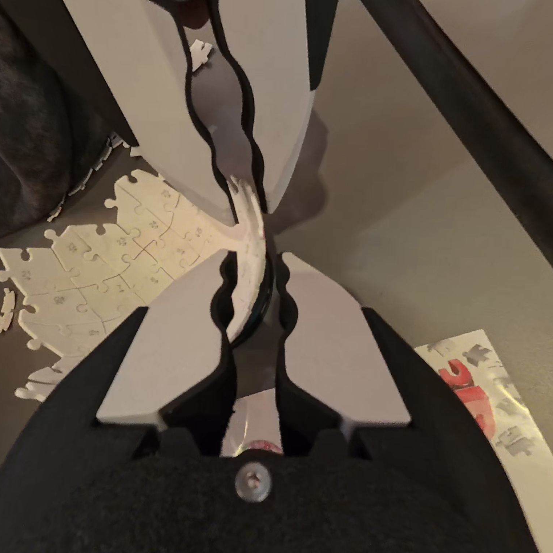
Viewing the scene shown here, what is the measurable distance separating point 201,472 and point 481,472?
5.2 cm

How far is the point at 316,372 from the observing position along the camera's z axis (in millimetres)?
73

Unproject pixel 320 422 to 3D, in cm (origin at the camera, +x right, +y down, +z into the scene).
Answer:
(1.0, 3.3, 6.7)

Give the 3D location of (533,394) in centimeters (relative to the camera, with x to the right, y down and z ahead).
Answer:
(10.0, 4.6, 12.2)

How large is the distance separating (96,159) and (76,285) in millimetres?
175

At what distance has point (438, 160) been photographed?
0.16 metres

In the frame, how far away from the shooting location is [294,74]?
0.10 meters

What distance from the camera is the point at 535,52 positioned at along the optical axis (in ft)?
0.50

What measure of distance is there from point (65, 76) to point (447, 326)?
0.563ft

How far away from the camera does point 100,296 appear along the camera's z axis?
17.3cm

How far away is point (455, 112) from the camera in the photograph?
0.16 meters

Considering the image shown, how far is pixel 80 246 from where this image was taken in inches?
6.84

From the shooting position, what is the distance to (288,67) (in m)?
0.10

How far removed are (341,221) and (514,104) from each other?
0.10 meters

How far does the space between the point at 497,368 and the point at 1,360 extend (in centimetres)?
39.1

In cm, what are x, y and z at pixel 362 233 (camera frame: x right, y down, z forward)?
(4.6, -2.4, 16.4)

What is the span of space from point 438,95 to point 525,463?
0.579 feet

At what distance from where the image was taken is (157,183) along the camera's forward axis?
0.18 m
